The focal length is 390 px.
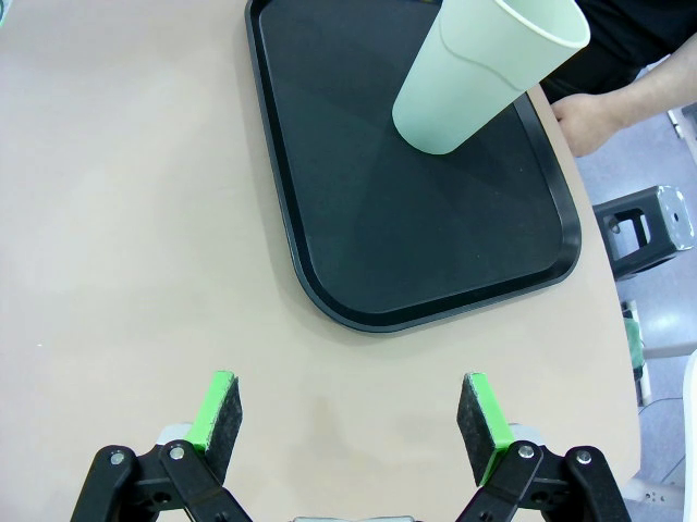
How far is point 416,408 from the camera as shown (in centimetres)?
27.2

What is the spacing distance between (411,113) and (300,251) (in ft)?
0.448

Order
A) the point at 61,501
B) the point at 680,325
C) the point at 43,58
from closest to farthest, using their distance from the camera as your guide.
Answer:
the point at 61,501 → the point at 43,58 → the point at 680,325

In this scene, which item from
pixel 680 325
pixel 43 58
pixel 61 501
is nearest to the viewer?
pixel 61 501

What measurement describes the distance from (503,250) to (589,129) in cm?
28.0

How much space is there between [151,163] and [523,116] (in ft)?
1.135

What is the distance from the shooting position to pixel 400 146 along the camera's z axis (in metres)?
0.311

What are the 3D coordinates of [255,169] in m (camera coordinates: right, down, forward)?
(-0.071, -0.076, 0.283)

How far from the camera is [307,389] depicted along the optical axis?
0.257 meters

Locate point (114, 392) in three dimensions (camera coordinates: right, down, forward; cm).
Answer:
(-16.0, 8.3, 22.5)

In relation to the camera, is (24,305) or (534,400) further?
(534,400)

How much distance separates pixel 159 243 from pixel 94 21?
26.4 cm

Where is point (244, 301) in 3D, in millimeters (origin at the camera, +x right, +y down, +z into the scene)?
(-72, 21, 260)

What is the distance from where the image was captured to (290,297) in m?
0.268

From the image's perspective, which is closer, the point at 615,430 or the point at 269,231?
the point at 269,231

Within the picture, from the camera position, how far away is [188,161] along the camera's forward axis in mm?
272

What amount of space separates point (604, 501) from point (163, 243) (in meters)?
0.277

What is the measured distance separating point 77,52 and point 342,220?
0.305 metres

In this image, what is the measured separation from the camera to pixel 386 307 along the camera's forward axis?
278 millimetres

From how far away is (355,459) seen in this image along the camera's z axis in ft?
0.832

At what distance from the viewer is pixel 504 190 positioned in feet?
1.072

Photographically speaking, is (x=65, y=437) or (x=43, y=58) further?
(x=43, y=58)

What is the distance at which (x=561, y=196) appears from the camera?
0.339 meters
